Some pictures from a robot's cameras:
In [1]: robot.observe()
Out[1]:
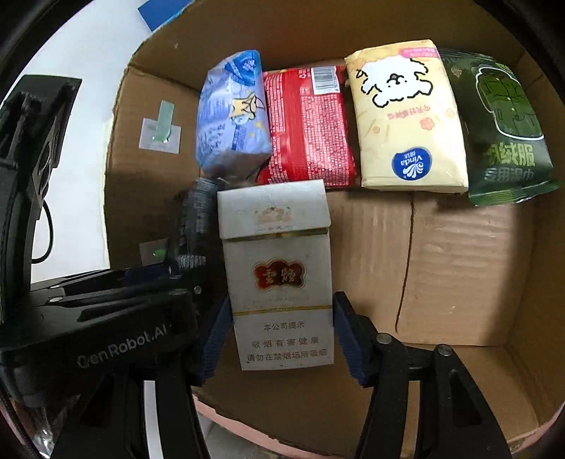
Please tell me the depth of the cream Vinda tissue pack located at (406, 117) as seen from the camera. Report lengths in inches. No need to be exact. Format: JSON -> {"value_in": 3}
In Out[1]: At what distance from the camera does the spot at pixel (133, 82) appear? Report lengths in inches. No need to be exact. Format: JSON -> {"value_in": 5}
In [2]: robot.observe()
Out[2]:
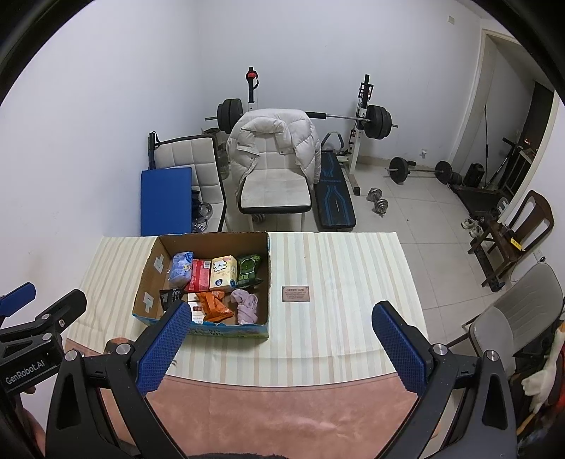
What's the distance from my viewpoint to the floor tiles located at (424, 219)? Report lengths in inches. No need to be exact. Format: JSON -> {"value_in": 69}
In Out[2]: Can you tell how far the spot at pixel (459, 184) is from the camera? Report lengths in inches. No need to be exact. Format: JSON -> {"value_in": 81}
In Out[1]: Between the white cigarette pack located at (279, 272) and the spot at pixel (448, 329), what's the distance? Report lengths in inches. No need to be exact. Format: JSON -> {"value_in": 6}
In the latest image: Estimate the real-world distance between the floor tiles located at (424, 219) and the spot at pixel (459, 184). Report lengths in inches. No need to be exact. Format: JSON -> {"value_in": 46}
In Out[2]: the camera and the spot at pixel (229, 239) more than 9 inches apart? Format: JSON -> {"value": true}
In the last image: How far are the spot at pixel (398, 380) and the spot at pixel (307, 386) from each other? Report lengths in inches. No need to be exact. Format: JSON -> {"value_in": 9}
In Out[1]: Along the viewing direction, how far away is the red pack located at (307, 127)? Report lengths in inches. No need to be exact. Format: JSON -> {"value_in": 5}
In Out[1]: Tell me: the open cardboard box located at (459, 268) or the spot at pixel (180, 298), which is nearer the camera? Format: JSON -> {"value": "spot at pixel (180, 298)"}
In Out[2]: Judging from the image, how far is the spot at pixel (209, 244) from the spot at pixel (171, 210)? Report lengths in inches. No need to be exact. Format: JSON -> {"value_in": 23}
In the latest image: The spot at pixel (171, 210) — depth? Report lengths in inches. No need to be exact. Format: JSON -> {"value_in": 40}
